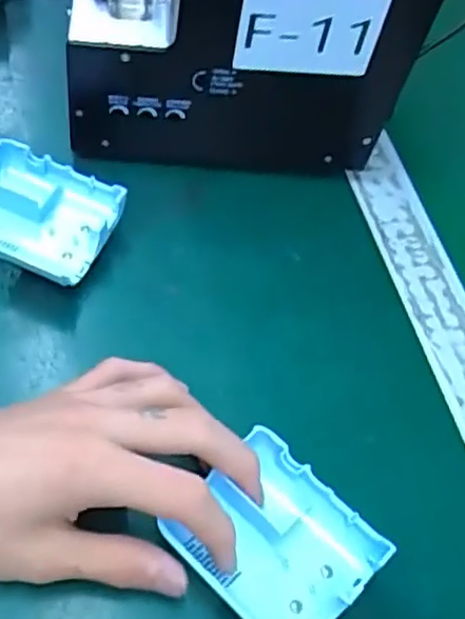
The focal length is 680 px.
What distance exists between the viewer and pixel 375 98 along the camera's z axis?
1.275ft

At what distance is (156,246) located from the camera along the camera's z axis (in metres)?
0.397

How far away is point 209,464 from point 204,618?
0.070m

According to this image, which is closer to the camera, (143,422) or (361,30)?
(143,422)

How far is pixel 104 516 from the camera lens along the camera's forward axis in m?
0.271

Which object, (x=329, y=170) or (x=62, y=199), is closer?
(x=62, y=199)

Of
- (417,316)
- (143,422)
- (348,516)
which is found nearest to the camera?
(143,422)

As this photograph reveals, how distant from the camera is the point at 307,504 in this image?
302 millimetres

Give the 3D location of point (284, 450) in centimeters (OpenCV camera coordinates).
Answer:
(2.3, 6.4, 30.7)

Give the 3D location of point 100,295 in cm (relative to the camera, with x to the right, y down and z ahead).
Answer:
(-7.3, -0.8, 36.6)

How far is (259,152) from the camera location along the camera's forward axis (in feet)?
1.366

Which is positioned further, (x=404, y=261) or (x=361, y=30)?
(x=404, y=261)

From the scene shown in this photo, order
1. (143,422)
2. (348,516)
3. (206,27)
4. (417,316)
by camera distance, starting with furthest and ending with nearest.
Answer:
(417,316)
(206,27)
(348,516)
(143,422)

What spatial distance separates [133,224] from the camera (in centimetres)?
41.0

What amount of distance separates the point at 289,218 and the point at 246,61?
95 mm

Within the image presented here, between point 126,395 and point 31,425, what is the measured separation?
45mm

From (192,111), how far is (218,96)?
0.056 ft

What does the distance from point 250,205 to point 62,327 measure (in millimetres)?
136

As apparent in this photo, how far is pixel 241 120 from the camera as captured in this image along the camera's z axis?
396 millimetres

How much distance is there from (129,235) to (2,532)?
20.3 centimetres

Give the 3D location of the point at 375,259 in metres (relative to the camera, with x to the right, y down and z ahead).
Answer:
(0.082, -0.028, 0.408)

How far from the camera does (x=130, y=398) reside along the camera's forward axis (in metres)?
0.290

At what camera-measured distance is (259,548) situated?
0.961 ft
